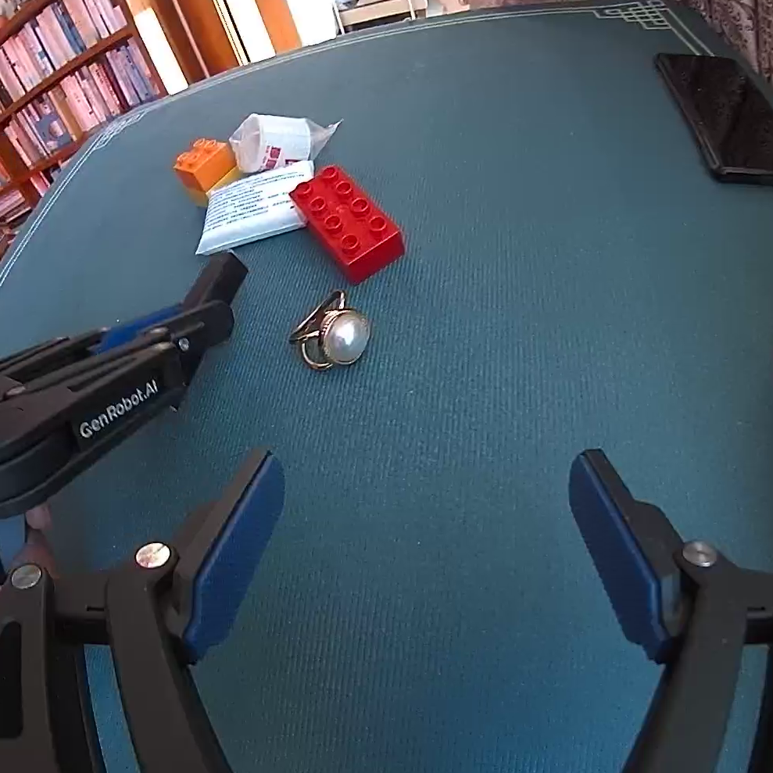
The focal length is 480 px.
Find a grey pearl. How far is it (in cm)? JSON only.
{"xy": [345, 339], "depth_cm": 19.4}
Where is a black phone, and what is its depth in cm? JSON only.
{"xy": [745, 142], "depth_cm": 23.2}
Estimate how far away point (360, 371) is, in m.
0.21
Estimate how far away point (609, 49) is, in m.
0.34
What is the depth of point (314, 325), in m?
0.22
